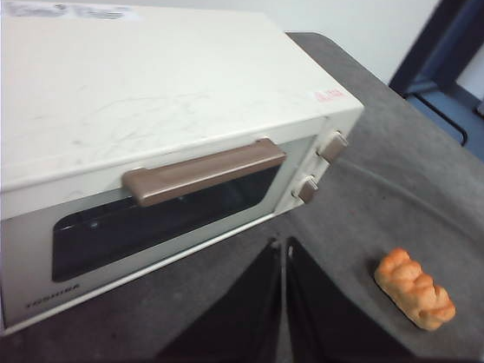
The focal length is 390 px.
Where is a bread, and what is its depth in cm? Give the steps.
Position in the image: (413, 288)
Endpoints: (397, 308), (430, 275)
Size in the image = √((430 - 397)² + (308 - 275)²) = 47 px
True size ≈ 6.0 cm
Distance = focal length · true size / size in the image = 390 · 6.0 / 47 = 49.8 cm
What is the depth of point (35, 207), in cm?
24.2
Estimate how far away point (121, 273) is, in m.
0.374
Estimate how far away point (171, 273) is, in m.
0.438
